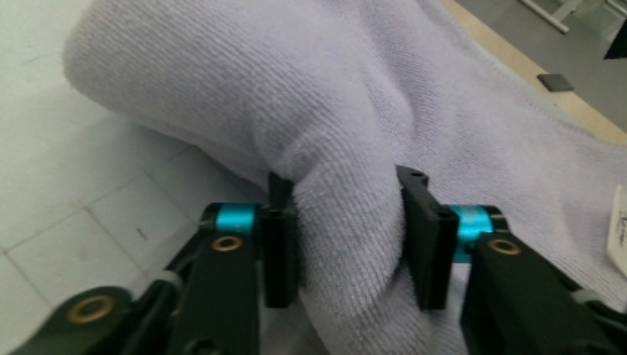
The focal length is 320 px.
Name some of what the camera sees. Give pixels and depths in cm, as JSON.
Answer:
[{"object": "towel", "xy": [383, 95], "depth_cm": 13.0}]

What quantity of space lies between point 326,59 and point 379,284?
5.7 centimetres

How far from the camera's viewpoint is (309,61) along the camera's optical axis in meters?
0.077

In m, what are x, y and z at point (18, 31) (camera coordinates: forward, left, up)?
(0.117, 0.108, 0.053)

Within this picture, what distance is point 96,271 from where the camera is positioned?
87 mm

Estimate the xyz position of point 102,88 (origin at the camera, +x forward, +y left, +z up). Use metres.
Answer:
(0.075, 0.050, 0.021)

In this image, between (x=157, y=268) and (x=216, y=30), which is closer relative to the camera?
(x=216, y=30)

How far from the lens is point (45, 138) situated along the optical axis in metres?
0.100

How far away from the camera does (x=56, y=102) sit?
108 mm

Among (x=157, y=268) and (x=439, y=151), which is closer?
(x=157, y=268)

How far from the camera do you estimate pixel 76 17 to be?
0.425 feet

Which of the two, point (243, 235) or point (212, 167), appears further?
point (212, 167)

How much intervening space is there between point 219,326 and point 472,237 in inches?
2.32

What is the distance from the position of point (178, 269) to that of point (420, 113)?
11.0cm

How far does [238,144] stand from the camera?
0.080 m

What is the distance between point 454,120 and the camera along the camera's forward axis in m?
0.136

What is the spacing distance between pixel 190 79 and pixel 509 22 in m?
2.694

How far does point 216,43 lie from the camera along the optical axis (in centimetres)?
7.0
